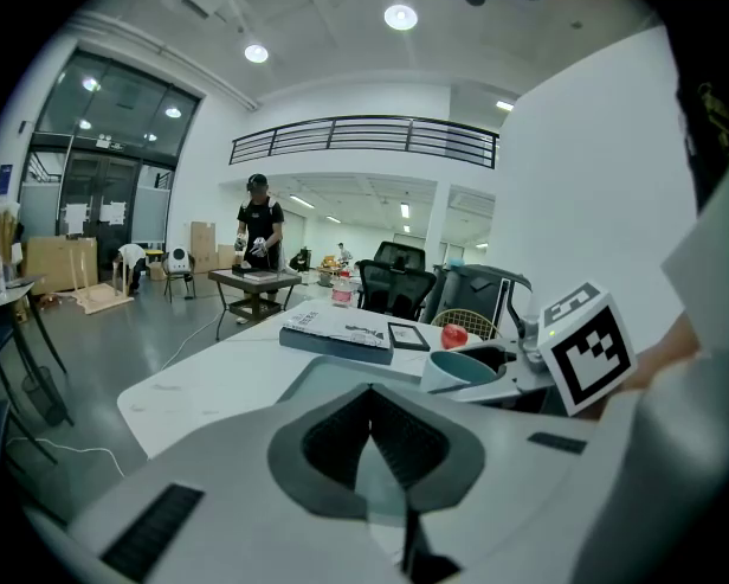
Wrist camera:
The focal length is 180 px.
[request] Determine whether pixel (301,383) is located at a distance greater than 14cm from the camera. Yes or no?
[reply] yes
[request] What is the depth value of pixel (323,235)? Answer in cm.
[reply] Its depth is about 554.6cm.
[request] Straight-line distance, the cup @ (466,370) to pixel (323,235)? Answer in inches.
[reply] About 231.3in apart.
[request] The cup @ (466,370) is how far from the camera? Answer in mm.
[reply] Maybe 183mm.
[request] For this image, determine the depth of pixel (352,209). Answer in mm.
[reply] Depth: 4758mm.
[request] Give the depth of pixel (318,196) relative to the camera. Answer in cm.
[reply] Depth: 467.5cm.
